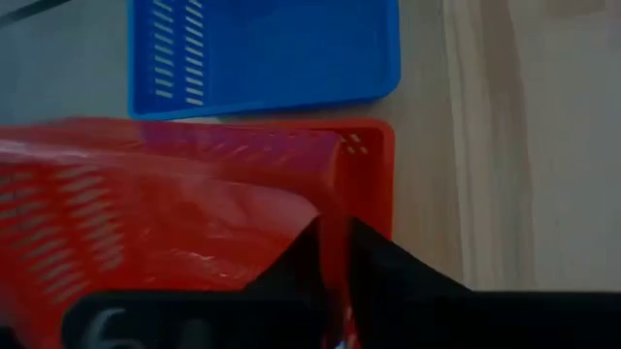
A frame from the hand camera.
> What's the distance from the claw tips to the blue basket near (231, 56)? Report lengths in cm. Tell me briefly.
32.4cm.
